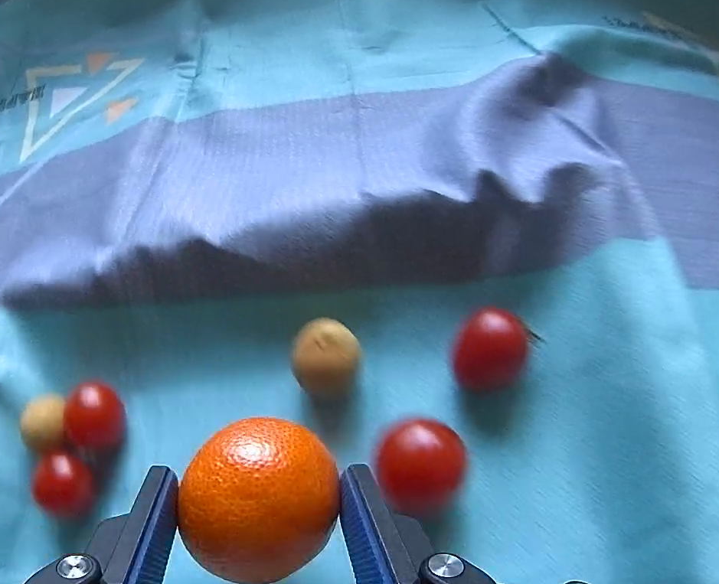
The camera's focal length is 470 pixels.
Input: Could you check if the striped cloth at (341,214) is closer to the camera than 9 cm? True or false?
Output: false
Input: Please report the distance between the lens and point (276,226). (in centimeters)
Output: 18.6 cm
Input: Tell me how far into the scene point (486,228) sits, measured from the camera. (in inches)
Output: 7.2 in
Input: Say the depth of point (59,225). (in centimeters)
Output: 24.6 cm
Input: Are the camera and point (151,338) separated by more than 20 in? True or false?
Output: false
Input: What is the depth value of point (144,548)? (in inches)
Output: 2.9 in
